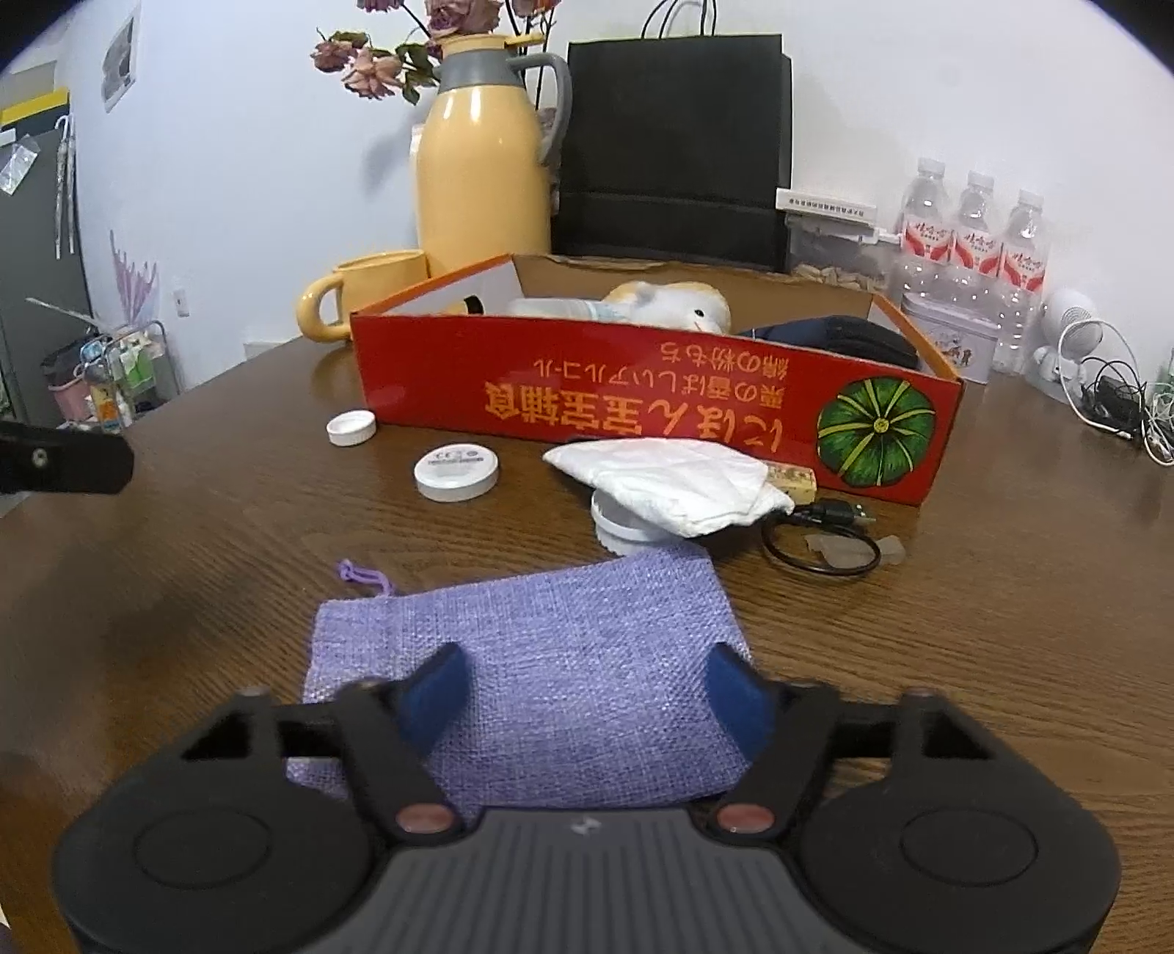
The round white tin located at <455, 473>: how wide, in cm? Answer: About 3.9 centimeters.
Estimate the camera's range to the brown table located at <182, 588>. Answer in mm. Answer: I'd say 192 millimeters.
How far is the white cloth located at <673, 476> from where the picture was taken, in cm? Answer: That's 20.1 centimeters.
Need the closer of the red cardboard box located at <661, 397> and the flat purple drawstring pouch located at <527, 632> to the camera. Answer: Going with the flat purple drawstring pouch.
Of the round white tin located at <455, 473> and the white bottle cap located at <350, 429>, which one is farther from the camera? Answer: I'd go with the white bottle cap.
